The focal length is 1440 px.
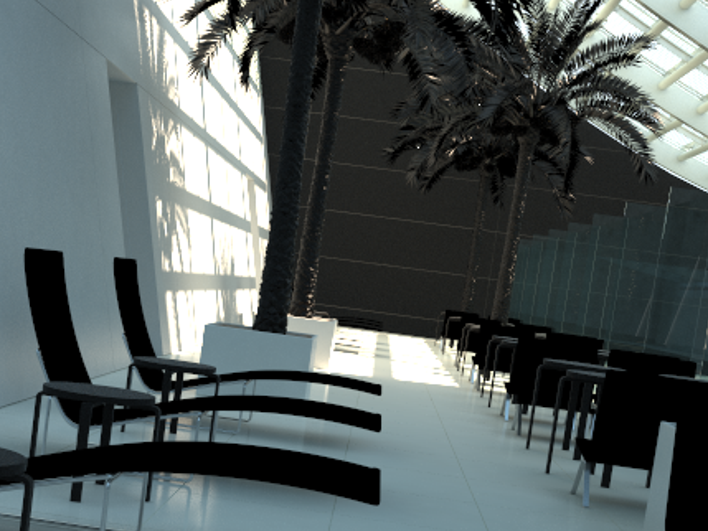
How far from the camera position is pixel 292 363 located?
42.8 feet

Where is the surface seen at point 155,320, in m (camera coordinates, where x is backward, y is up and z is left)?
(-17.48, -0.68, 2.42)

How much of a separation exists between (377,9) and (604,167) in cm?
1997

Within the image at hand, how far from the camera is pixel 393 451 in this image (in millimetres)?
10656

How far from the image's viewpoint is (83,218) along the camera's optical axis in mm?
13507

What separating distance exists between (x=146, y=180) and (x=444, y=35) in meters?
4.38

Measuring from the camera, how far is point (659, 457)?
8.16 m

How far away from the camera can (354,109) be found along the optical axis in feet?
126

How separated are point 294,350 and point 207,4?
27.2ft

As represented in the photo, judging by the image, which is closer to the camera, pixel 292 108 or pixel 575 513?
pixel 575 513

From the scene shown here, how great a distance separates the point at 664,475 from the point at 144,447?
3364mm

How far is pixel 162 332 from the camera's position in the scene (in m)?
17.6

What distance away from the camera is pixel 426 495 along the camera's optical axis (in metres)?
8.53

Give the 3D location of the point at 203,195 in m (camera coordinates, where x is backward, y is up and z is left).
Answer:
(-23.27, 1.10, 2.42)

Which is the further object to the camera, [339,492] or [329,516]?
[329,516]

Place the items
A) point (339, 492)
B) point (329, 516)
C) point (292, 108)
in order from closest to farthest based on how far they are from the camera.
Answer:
point (339, 492) < point (329, 516) < point (292, 108)

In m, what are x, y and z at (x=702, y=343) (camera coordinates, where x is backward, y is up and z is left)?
(-15.36, -0.85, -3.65)

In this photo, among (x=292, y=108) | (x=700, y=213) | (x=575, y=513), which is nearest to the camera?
(x=575, y=513)

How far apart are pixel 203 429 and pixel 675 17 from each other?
57.2 ft

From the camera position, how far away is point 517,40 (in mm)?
26092

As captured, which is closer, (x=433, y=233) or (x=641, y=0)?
(x=641, y=0)

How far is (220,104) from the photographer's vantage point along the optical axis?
27.2 meters

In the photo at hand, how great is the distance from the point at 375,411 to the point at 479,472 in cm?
383
